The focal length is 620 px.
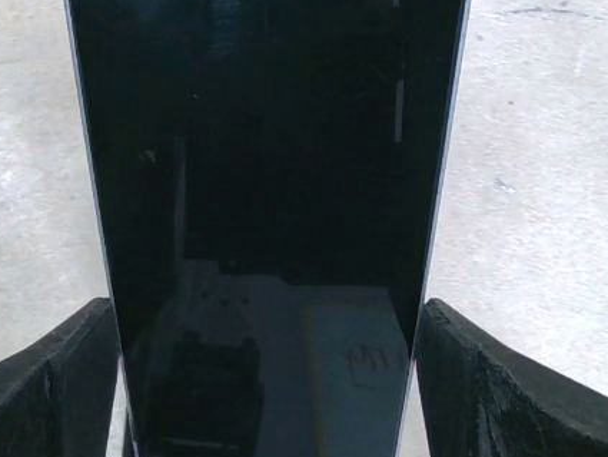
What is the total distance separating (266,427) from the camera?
6.10 inches

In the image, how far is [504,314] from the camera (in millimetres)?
199

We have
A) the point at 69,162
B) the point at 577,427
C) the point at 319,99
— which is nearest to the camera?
the point at 577,427

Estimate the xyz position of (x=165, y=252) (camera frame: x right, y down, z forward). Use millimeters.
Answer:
(-30, 5, 131)

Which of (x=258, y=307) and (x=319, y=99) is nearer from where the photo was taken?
(x=319, y=99)

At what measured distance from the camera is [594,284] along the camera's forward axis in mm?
201

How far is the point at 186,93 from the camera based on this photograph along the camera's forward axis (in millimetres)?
115

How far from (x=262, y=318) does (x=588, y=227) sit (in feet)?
0.39

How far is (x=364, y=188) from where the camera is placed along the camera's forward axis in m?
0.12

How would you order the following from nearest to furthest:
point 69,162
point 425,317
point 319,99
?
point 319,99 < point 425,317 < point 69,162

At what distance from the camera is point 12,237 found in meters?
0.19

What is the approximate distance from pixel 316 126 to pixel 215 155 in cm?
2.0

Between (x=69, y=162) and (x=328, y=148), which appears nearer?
(x=328, y=148)

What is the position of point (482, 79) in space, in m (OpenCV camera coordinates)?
(0.057, -0.048, 0.203)

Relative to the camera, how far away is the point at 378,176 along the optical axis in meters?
0.12

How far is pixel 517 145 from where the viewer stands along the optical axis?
202mm

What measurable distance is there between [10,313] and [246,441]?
90mm

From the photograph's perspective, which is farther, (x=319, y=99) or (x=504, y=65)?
(x=504, y=65)

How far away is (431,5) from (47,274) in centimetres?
14.3

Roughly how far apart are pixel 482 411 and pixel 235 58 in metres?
0.07

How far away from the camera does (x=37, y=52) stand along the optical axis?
0.20 metres

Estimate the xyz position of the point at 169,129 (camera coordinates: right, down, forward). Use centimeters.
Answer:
(-2.6, -1.9, 11.8)
